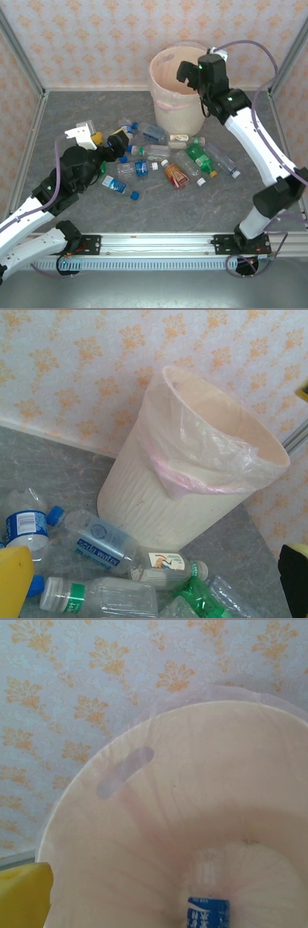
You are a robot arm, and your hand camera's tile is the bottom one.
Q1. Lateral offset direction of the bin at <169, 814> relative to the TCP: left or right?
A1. left

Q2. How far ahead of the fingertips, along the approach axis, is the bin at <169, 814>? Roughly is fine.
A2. 10 inches

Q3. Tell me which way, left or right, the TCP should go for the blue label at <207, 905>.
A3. right

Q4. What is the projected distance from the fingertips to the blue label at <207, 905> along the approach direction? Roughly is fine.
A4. 9 inches

